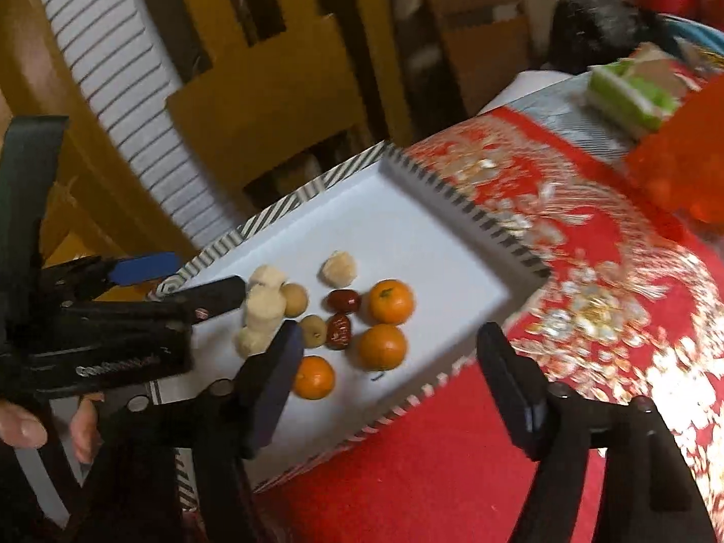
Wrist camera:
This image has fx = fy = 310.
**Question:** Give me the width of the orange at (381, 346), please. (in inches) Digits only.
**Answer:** 1.4

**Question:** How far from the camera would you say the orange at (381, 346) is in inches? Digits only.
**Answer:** 7.5

